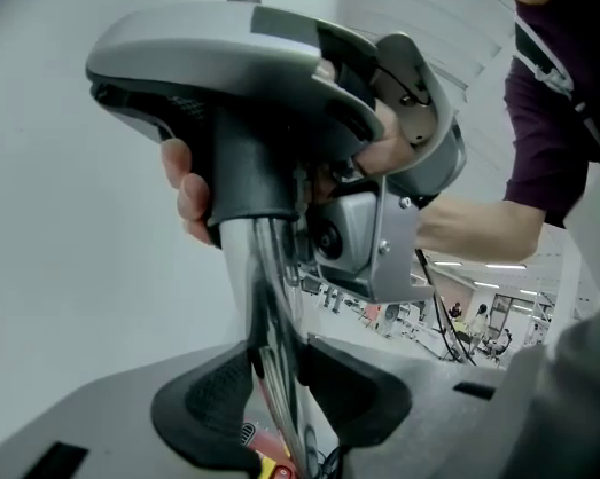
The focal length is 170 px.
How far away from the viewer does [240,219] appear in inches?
2.51

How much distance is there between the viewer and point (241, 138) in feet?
0.246

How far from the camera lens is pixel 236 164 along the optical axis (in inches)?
3.01

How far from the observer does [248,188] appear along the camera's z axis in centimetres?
7.9

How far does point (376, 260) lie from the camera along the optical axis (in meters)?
0.084

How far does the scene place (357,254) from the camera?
0.275 ft

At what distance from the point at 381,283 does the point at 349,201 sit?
0.150 ft

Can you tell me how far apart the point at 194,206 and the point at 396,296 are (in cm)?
12.6

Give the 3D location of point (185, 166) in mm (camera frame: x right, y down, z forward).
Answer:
(-64, -44, 84)

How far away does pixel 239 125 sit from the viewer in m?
0.074

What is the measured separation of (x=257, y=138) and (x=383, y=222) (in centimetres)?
7.4

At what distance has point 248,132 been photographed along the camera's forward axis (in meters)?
0.075

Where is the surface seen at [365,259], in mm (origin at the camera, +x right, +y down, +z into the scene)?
(33, 10, 85)
